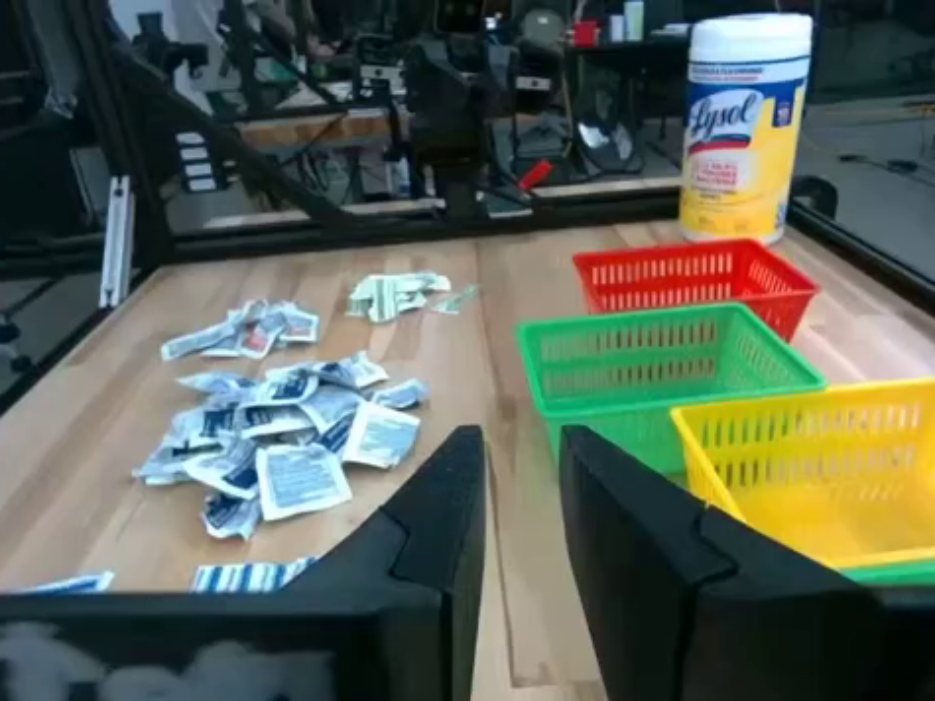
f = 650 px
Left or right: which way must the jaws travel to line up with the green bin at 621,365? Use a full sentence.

With the gripper as reference, the green bin at 621,365 sits to the right.

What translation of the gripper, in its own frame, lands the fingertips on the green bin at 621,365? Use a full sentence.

In the end effector's own frame, reaching the green bin at 621,365 takes a move of 8.6 cm to the right, 10.2 cm down and 30.7 cm forward.

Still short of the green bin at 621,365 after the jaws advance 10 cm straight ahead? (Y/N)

Y

